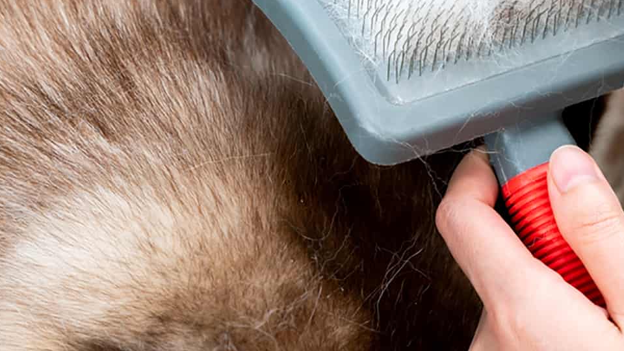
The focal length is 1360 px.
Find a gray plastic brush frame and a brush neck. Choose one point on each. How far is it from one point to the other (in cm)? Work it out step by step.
Gray plastic brush frame: pixel (463, 100), depth ≈ 32.0 cm
Brush neck: pixel (526, 145), depth ≈ 33.3 cm
Gap in the image plane ≈ 1.9 cm
Depth gap = 33.3 - 32.0 = 1.3 cm
Straight-line distance = √(gap in the image plane² + depth gap²) = √(1.9² + 1.3²) = 2.3 cm
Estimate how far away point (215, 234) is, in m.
0.334
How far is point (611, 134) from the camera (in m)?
0.400
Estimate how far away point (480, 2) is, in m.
0.328
